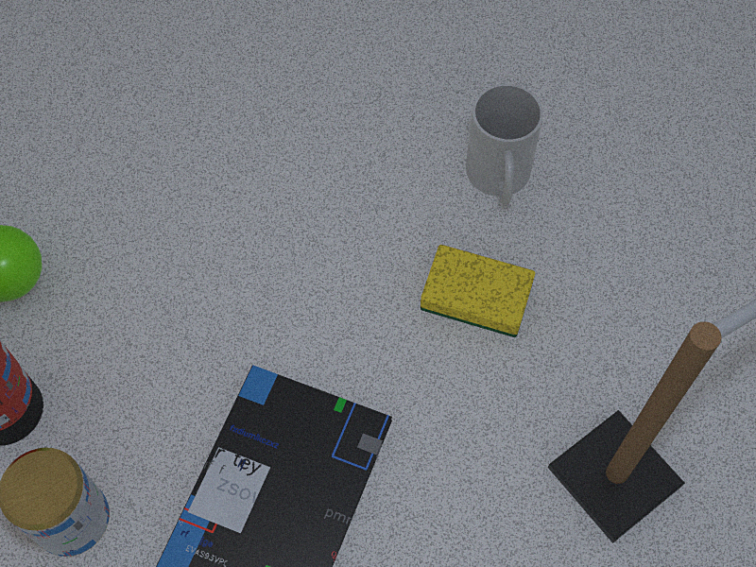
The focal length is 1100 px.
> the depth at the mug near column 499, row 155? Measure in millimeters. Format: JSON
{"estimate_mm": 1137}
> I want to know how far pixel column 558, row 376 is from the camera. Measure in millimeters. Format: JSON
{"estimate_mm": 1115}
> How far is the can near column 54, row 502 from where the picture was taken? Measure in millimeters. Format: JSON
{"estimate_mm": 949}
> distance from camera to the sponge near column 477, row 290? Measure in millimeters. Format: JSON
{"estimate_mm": 1127}
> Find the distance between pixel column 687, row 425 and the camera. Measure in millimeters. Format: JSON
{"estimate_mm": 1090}
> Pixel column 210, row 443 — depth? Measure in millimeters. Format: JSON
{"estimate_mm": 1086}
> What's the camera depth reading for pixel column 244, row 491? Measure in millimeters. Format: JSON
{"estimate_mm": 1053}
